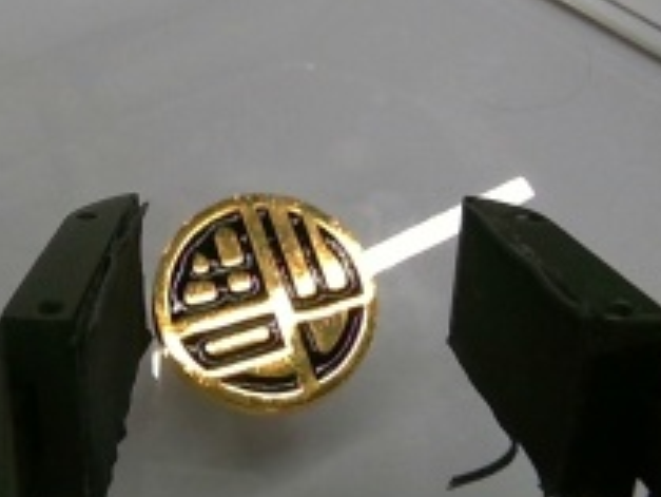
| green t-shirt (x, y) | Not found |
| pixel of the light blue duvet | Not in view |
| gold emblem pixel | column 267, row 305 |
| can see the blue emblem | 0 |
